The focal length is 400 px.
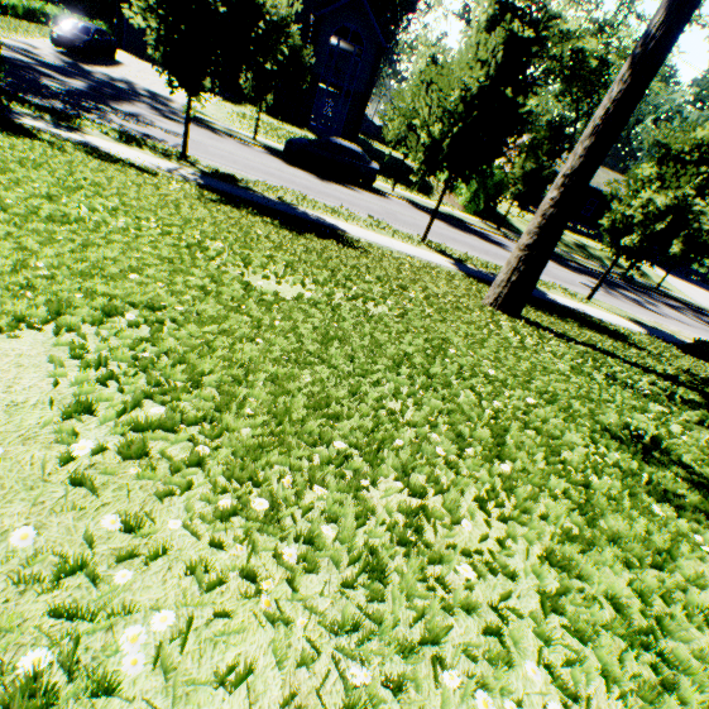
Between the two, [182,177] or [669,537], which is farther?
[182,177]

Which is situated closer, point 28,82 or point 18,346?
point 18,346

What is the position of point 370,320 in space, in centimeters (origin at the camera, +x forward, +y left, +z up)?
(495, -20, 41)

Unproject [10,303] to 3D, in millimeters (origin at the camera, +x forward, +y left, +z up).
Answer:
(2591, 2194, 318)

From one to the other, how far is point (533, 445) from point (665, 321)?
19599mm

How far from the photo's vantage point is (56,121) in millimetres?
11139

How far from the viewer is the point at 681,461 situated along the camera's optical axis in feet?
13.1

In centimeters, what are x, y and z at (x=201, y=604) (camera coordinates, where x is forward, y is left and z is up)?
(145, 56, -91)

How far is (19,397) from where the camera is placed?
204 cm

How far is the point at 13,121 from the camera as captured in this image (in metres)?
9.77

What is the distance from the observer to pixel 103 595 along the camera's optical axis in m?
1.36

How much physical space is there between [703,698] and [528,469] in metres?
1.41

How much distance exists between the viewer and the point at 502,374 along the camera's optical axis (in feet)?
15.0

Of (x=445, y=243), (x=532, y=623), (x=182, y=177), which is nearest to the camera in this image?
(x=532, y=623)

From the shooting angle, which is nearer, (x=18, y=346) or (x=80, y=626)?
(x=80, y=626)

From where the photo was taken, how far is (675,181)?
13.4 m

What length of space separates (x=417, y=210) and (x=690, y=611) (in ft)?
70.1

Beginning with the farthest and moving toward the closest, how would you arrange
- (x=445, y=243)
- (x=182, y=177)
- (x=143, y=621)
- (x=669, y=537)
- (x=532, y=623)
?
(x=445, y=243)
(x=182, y=177)
(x=669, y=537)
(x=532, y=623)
(x=143, y=621)

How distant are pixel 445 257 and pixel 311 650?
13196mm

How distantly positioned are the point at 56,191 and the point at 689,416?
939 cm

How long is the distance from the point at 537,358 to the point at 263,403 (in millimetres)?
4695

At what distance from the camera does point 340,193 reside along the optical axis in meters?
17.6

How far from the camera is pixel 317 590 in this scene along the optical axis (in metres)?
1.64
